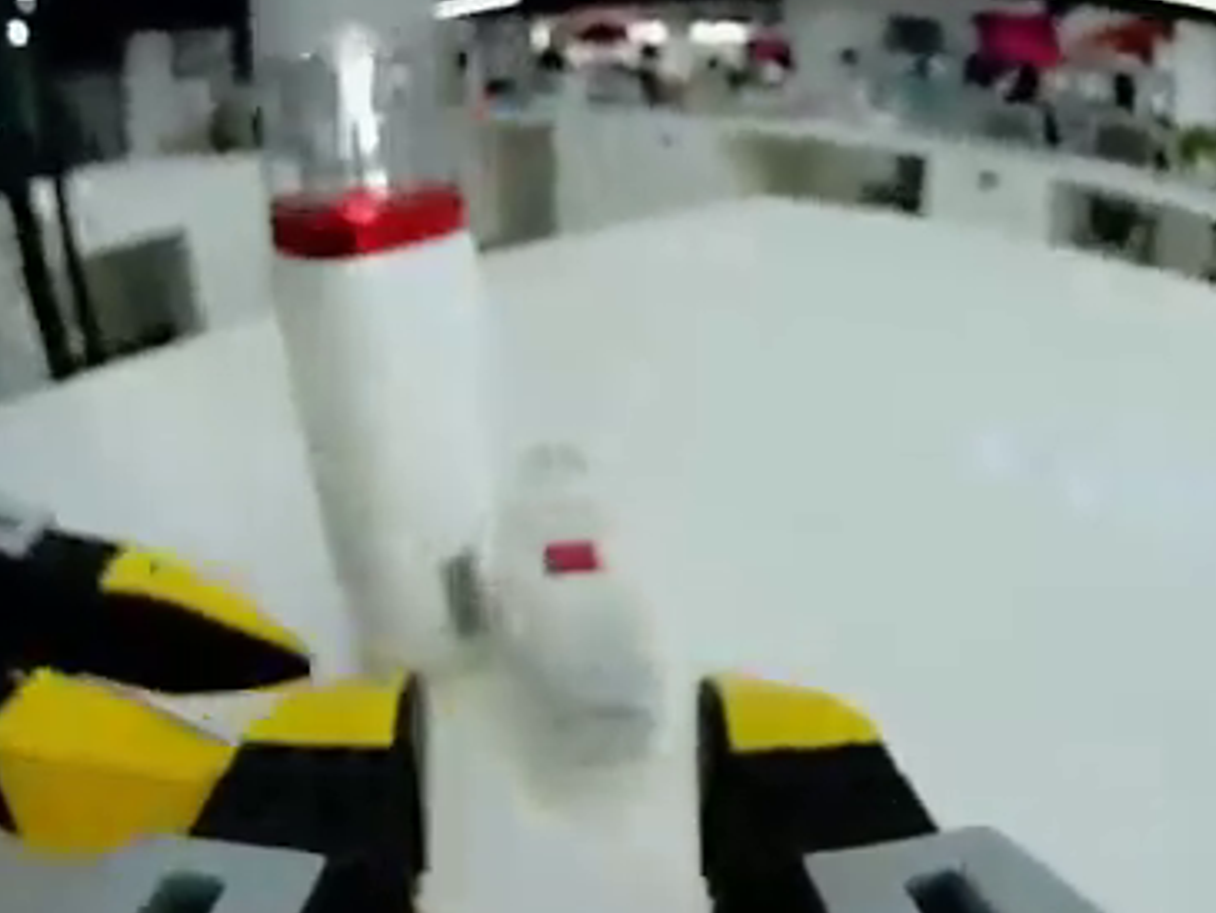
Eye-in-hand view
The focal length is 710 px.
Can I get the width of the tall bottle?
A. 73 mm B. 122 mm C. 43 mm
C. 43 mm
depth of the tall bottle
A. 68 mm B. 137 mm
B. 137 mm
